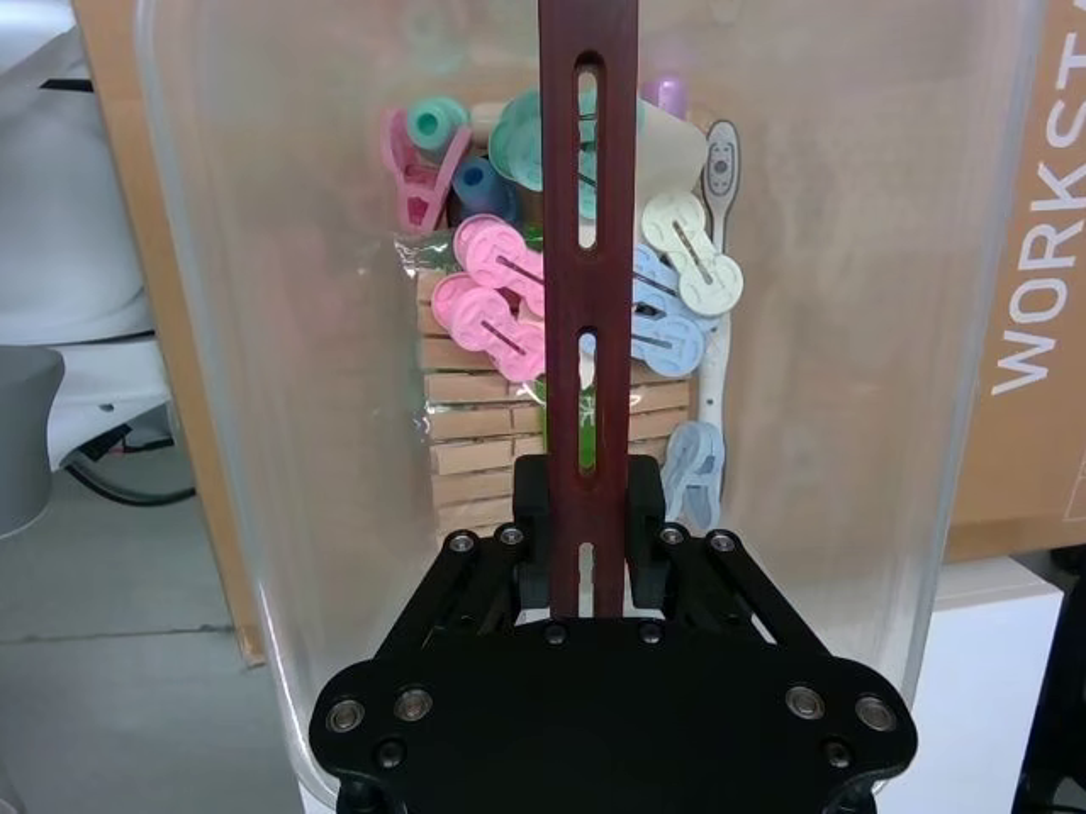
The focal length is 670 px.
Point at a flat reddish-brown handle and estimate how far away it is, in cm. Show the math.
Position in the image: (589, 256)
Edges: (545, 308), (630, 308)
Span in the image = 630 − 545 = 85 px
Real span ≈ 1.9 cm
Depth = focal length × real span / span in the image = 670 × 1.9 / 85 = 15.0 cm
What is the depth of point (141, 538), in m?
0.901
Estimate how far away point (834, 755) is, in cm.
10.1
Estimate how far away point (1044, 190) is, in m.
0.377
